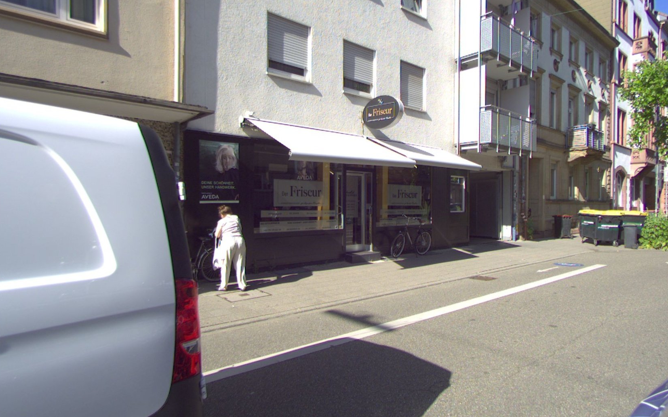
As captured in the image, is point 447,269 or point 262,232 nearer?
point 262,232

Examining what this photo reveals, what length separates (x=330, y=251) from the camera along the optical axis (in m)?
9.91

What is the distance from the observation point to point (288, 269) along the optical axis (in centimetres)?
889

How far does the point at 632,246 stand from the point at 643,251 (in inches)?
77.1

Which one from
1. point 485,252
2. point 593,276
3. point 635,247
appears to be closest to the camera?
point 593,276

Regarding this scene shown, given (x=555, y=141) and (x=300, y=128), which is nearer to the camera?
(x=300, y=128)

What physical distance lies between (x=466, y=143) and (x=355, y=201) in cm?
481

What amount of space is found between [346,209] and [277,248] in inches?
89.6

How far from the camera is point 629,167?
26490mm

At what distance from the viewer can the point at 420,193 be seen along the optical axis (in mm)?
12289

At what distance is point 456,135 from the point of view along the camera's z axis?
44.1 ft

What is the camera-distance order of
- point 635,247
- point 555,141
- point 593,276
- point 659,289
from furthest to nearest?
1. point 555,141
2. point 635,247
3. point 593,276
4. point 659,289

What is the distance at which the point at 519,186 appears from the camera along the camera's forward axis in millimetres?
16459

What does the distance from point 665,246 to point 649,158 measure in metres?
15.0

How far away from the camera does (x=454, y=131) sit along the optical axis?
44.0 feet

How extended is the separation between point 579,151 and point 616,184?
305 inches

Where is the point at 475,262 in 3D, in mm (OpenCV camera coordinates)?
(3766, 1372, 10731)

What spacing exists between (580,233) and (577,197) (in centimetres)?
246

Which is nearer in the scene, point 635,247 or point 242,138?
point 242,138

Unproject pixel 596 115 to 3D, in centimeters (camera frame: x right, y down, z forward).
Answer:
(1467, -499, 2241)

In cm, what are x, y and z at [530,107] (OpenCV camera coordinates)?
(832, -412, 1698)

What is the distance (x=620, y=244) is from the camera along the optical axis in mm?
15524

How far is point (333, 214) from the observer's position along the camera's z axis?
32.1 feet
